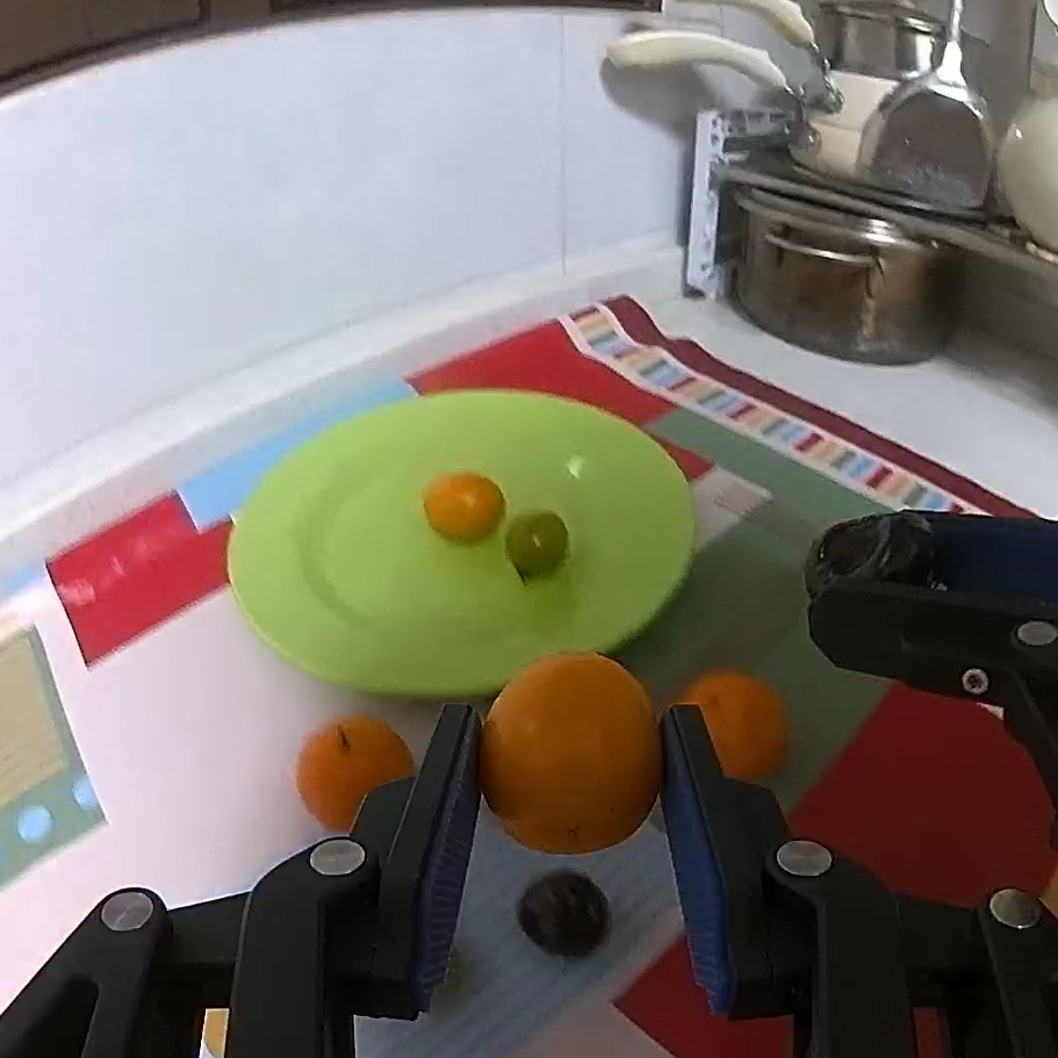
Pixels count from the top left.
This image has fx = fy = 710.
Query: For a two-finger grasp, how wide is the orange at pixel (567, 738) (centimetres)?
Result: Approx. 2.9 cm.
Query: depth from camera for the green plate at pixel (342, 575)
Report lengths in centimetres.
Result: Approx. 31.1 cm.
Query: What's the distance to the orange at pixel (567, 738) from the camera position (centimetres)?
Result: Approx. 10.7 cm.
